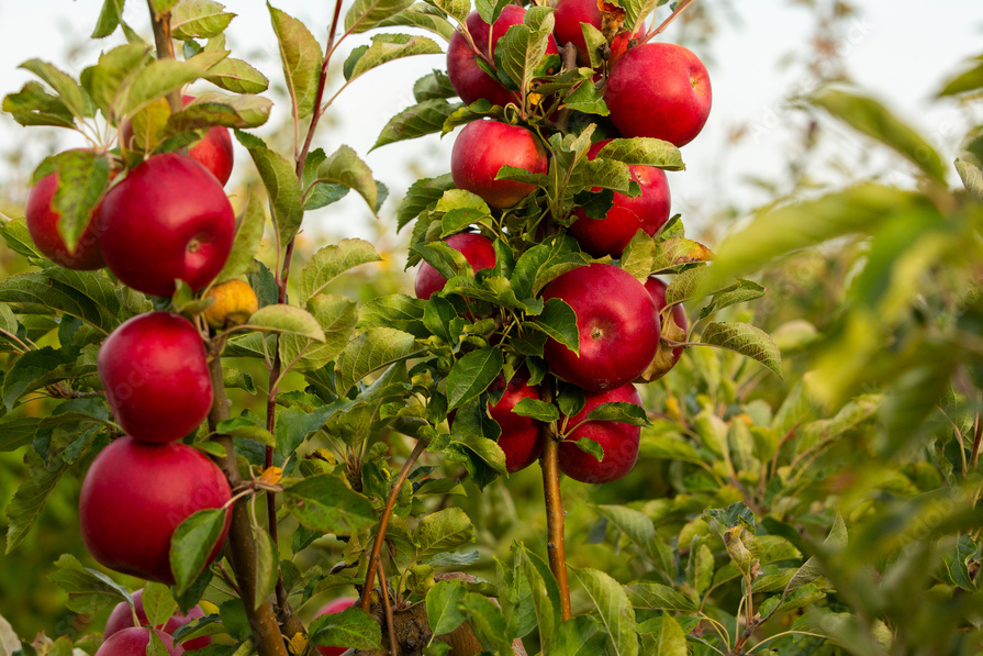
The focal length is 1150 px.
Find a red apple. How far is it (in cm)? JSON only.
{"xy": [146, 503], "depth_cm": 58.1}
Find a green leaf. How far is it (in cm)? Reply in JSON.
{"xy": [883, 129], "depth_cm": 45.3}
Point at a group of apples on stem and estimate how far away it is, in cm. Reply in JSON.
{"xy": [600, 284], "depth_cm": 71.7}
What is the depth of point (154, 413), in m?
0.575
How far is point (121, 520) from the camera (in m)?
0.584
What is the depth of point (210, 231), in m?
0.586
